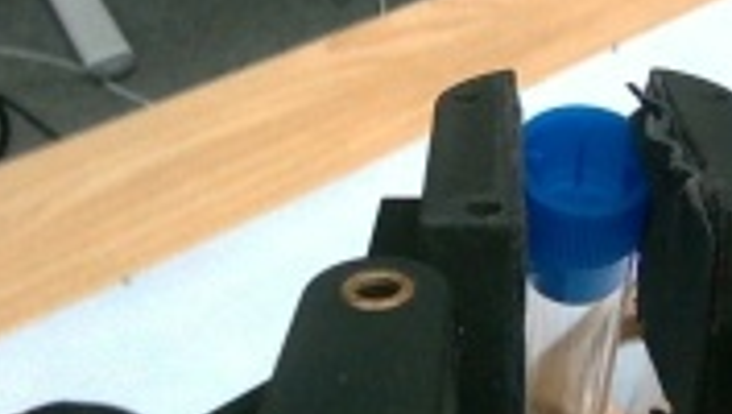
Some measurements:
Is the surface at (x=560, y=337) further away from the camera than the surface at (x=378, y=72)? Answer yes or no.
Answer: no
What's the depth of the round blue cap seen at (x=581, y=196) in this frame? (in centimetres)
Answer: Close to 9.3 cm.
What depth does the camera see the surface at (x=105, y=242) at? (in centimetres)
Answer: 32.9 cm, roughly.
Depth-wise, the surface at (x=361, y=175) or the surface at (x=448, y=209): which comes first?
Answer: The nearer one is the surface at (x=448, y=209).
